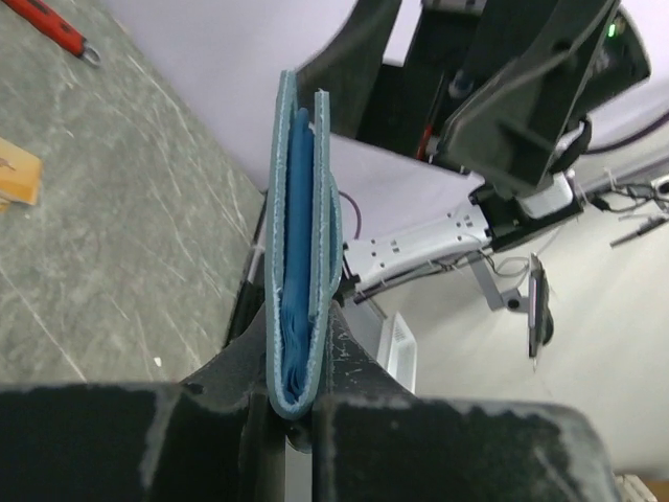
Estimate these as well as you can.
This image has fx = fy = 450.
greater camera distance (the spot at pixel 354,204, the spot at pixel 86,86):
The spot at pixel 354,204.
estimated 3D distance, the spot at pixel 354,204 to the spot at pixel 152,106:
16.2in.
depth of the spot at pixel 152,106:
25.3in.
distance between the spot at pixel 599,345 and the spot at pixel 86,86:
61.0in.
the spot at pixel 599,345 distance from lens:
57.0in.
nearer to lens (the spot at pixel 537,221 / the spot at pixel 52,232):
The spot at pixel 52,232.
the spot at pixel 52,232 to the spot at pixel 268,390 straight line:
16.7in.
